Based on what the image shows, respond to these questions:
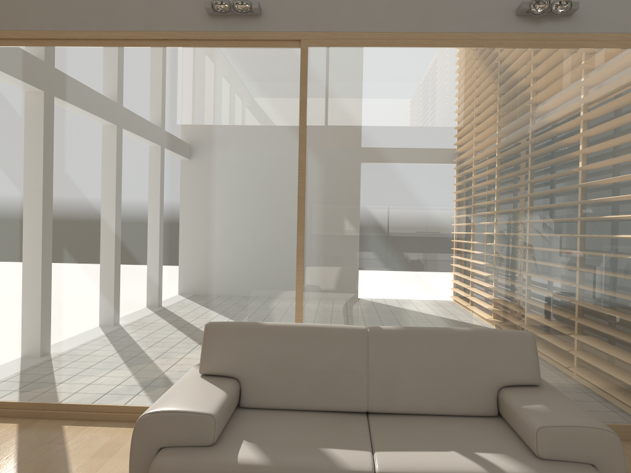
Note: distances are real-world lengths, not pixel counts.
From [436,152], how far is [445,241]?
0.60 metres

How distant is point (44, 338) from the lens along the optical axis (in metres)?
3.84

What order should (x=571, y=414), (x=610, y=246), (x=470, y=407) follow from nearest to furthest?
1. (x=571, y=414)
2. (x=470, y=407)
3. (x=610, y=246)

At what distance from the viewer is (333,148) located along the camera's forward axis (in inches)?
146

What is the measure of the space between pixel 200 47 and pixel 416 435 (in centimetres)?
284

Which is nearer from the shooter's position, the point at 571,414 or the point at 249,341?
the point at 571,414

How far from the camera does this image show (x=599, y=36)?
362cm

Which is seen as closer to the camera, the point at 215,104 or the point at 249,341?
the point at 249,341

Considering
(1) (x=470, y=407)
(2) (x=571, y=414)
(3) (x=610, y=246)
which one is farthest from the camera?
(3) (x=610, y=246)

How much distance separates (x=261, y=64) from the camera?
148 inches

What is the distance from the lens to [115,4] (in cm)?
376

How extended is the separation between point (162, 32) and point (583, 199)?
121 inches

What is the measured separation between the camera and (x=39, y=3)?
3785 millimetres

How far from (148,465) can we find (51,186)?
7.54 feet

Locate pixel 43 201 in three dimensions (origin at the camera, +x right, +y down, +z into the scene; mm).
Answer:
(-1907, -244, 3830)

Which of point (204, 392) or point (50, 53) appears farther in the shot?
point (50, 53)

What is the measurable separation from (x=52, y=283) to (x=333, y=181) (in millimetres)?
2089

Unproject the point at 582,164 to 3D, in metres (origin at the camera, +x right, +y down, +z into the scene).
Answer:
(1.77, -0.48, 3.63)

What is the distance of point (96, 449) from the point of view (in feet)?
10.8

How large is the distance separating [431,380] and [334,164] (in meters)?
1.60

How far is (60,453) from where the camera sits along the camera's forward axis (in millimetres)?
3240

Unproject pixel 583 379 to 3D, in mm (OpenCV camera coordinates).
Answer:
(1792, 953, 3650)

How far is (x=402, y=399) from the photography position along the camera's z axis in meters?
2.77
